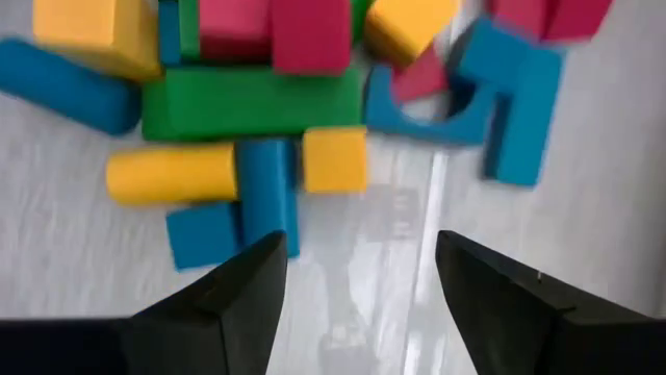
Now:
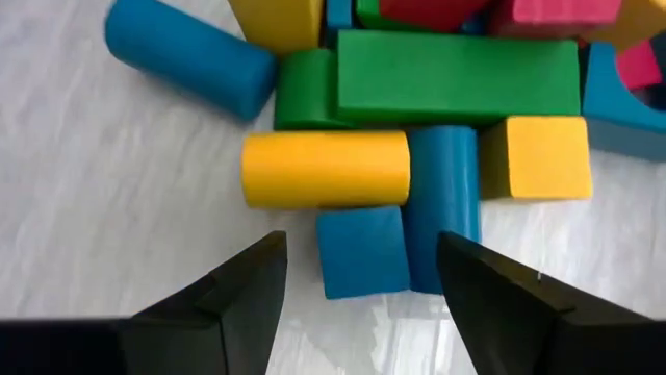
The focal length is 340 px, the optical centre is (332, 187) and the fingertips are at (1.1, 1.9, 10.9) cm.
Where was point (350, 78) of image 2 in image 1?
[180, 109]
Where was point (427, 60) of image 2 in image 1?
[240, 92]
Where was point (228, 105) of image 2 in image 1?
[99, 127]
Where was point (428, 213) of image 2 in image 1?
[252, 205]
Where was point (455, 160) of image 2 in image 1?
[268, 167]
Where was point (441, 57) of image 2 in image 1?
[252, 88]
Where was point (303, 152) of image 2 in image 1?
[152, 166]
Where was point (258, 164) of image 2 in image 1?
[120, 177]
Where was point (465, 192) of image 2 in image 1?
[280, 188]
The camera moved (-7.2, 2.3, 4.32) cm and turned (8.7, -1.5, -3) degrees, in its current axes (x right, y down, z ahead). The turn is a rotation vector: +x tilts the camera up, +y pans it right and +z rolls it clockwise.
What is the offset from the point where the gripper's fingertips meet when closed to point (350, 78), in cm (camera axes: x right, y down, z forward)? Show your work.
In image 1: (180, 109)
Lens distortion: small
Without the rotation = (180, 109) rotated by (-8.7, 1.5, 3) degrees = (197, 155)
Shift in x = 197 - 350 = -153 px
Pixels from centre = 197 - 332 = -135 px
Depth = (focal length · move right - pixels from centre · move ahead) / shift = (340 · (-7.2) - (-135) · 4.32) / (-153) = (-2448 - (-583.2)) / (-153) = -1864.8 / (-153) = 12.2 cm
Right of the camera = (x - centre x) · depth / focal length = (350 - 332) · 12.2 / 340 = 0.6 cm
Down from the camera = (y - centre y) · depth / focal length = (78 - 187) · 12.2 / 340 = -3.9 cm
From the fingertips = (right, down, depth) - fingertips = (0.6, -3.9, 12.2) - (1.1, 1.9, 10.9) = (-0.5, -5.8, 1.3) cm
Between the fingers? no
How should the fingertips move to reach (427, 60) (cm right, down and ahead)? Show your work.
In image 1: (240, 92)
Lens distortion: small
Without the rotation = (240, 92) rotated by (-8.7, 1.5, 3) degrees = (256, 142)
Shift in x = 256 - 427 = -171 px
Pixels from centre = 256 - 332 = -76 px
Depth = (focal length · move right - pixels from centre · move ahead) / shift = (340 · (-7.2) - (-76) · 4.32) / (-171) = (-2448 - (-328.32)) / (-171) = -2119.68 / (-171) = 12.4 cm
Right of the camera = (x - centre x) · depth / focal length = (427 - 332) · 12.4 / 340 = 3.5 cm
Down from the camera = (y - centre y) · depth / focal length = (60 - 187) · 12.4 / 340 = -4.6 cm
From the fingertips = (right, down, depth) - fingertips = (3.5, -4.6, 12.4) - (1.1, 1.9, 10.9) = (2.4, -6.5, 1.5) cm
Between the fingers? no
